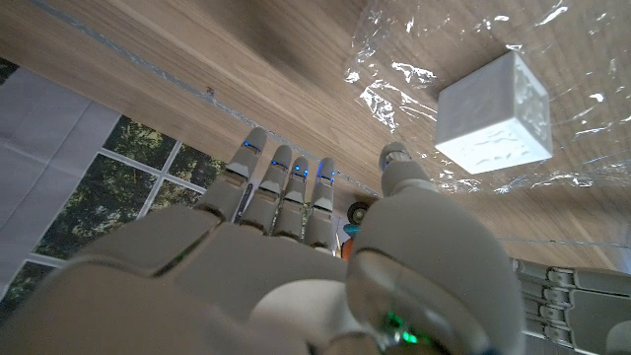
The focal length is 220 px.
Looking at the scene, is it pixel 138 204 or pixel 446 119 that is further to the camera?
pixel 138 204

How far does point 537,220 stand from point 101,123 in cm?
84.5

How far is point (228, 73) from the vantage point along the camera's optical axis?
259 mm

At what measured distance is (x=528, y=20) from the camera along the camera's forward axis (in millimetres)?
137

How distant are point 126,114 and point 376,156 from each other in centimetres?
51.5

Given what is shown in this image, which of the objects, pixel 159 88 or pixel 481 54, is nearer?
pixel 481 54

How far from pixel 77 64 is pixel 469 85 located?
1.722ft

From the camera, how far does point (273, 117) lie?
0.32 m

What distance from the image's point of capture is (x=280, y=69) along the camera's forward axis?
0.759 ft

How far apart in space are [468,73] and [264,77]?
0.20 meters

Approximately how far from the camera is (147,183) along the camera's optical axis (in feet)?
1.57

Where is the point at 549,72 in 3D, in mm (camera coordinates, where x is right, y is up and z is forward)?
(169, 77, 161)

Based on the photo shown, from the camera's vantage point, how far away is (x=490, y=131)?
15.5 cm

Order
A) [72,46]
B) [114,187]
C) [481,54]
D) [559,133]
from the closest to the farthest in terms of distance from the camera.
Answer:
1. [481,54]
2. [559,133]
3. [72,46]
4. [114,187]

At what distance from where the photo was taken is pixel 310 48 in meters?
0.20

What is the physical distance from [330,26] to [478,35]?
0.11m

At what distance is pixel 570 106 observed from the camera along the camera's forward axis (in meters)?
0.18

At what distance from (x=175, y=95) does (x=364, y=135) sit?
29.2cm

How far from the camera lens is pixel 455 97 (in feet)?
0.60

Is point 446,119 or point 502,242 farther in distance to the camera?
point 502,242

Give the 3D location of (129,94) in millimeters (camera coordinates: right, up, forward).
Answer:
(-323, 143, 372)

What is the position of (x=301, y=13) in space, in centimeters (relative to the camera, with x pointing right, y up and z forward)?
(-1.5, 12.5, 17.3)

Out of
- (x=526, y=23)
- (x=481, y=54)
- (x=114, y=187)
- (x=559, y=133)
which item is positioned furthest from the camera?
(x=114, y=187)
